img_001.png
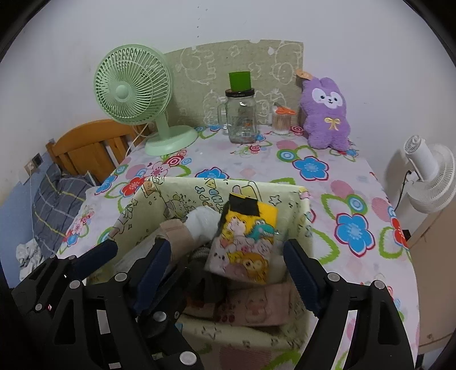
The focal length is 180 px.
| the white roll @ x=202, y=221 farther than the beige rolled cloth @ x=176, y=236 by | 0.026 m. |
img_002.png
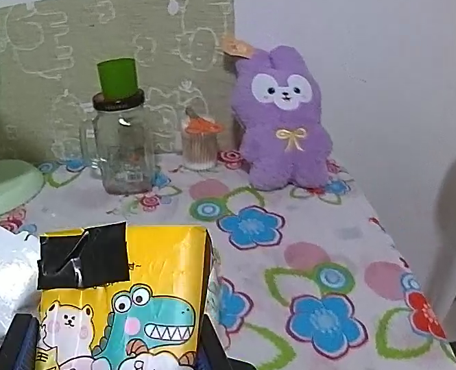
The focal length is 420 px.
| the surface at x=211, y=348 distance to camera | 0.098 m. |
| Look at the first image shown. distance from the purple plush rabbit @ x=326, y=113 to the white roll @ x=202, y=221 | 0.402 m. |
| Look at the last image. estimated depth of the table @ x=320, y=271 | 0.452 m. |
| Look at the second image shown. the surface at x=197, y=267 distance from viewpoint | 0.106 m. |
